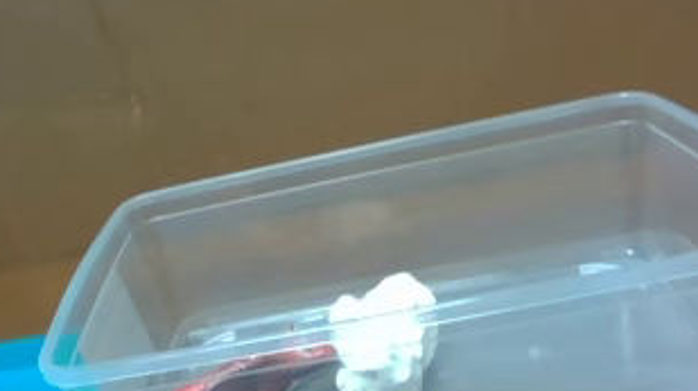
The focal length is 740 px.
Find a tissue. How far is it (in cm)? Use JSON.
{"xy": [382, 340], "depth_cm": 27.7}
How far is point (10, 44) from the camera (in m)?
0.586
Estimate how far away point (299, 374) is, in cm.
28.5
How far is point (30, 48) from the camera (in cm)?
58.6
